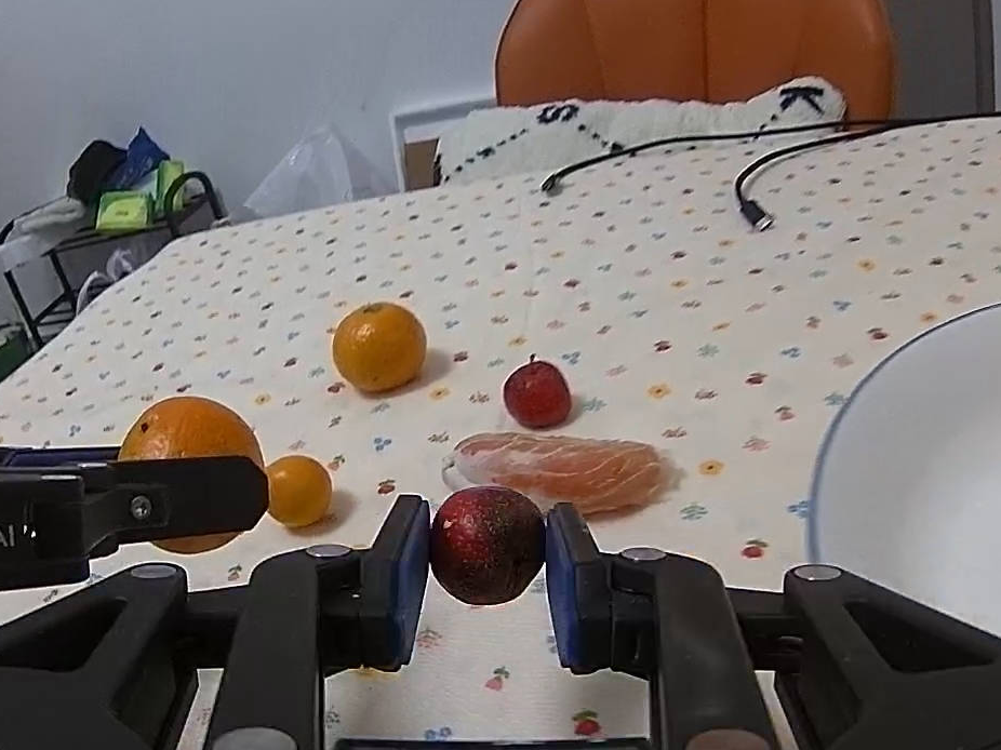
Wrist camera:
- When the peeled citrus segment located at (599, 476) is pulled away from the small orange fruit located at (376, 344), which side of the peeled citrus segment goes last, left or right?
- left
- If a detector's box slid from the small orange fruit located at (376, 344) onto the peeled citrus segment by mistake, did it slide left or right?
- right
- If you read the image row by row starting at the top edge, which of the peeled citrus segment or the small orange fruit located at (376, 344) comes up first?
- the small orange fruit
